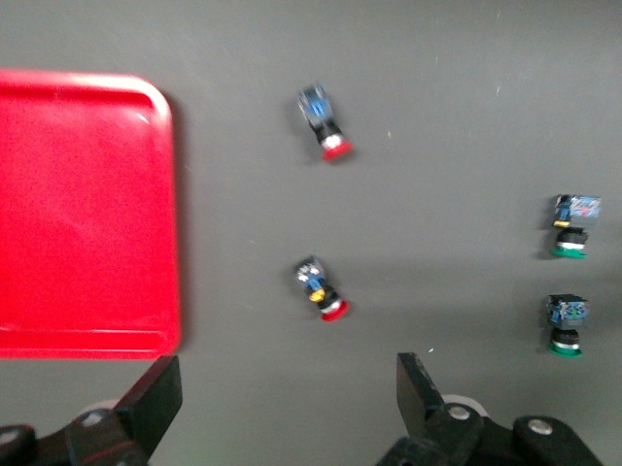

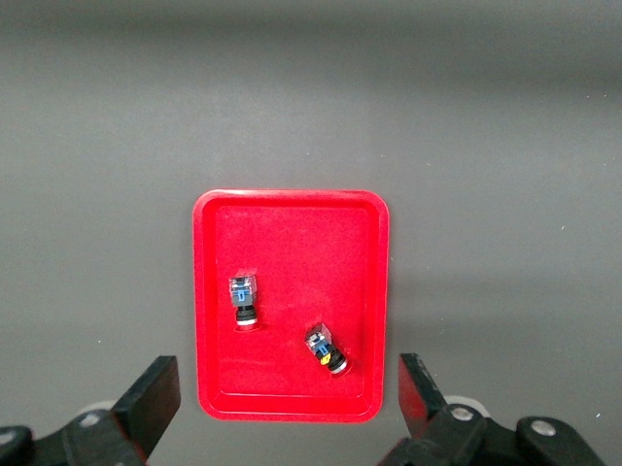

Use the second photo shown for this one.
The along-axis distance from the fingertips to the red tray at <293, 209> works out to 37.5 cm.
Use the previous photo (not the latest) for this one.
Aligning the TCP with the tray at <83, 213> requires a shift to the left.
